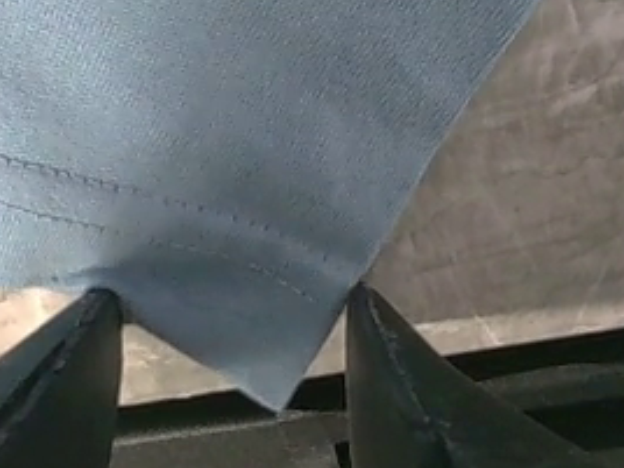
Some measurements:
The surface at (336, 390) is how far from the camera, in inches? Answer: 6.5 inches
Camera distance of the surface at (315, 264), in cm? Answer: 14.3 centimetres
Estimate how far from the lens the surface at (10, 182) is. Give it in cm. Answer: 13.2 centimetres
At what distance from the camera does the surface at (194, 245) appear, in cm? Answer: 14.0 centimetres
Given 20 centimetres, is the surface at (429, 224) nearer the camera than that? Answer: Yes
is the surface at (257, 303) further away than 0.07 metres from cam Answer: Yes
